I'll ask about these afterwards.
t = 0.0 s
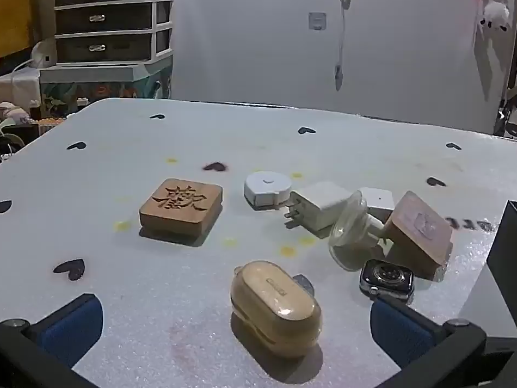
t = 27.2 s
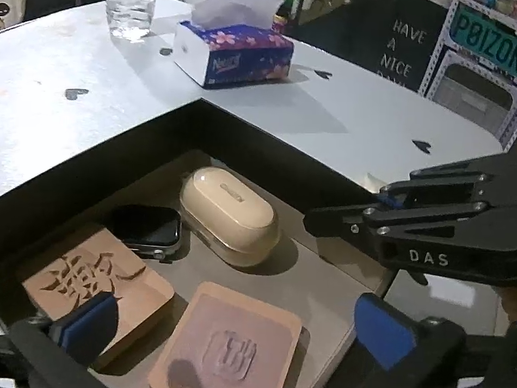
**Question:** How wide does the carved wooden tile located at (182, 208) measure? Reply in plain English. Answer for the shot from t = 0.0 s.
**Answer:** I'd put it at 2.9 inches.

